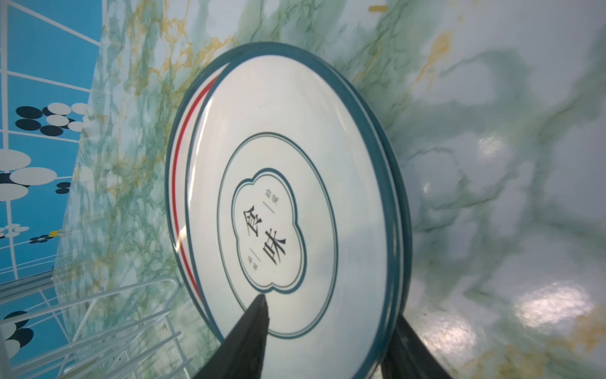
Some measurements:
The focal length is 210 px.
The side-to-side move that centers the gripper on the top plate at (295, 131) is 0.4 in left.
The approach depth from the fingertips to the top plate at (295, 131) is about 2.0 in.
In the gripper frame, the vertical correction needed to align with the top plate at (295, 131) is 2.4 in up.
